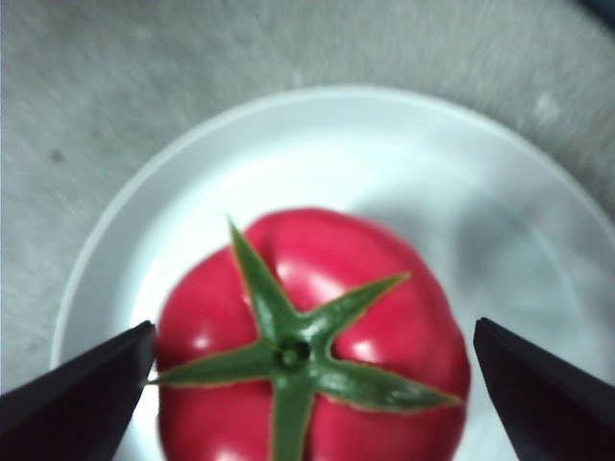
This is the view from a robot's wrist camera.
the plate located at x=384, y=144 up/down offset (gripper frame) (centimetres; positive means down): -5
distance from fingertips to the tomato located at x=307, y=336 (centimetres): 4
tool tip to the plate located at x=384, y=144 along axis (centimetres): 5
